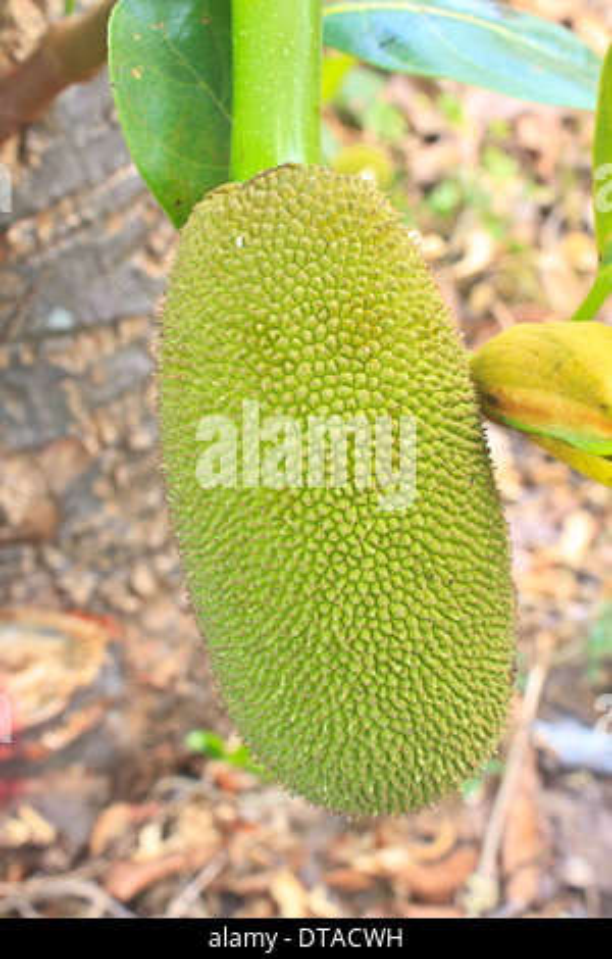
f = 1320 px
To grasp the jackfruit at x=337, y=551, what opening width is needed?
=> 11.8cm
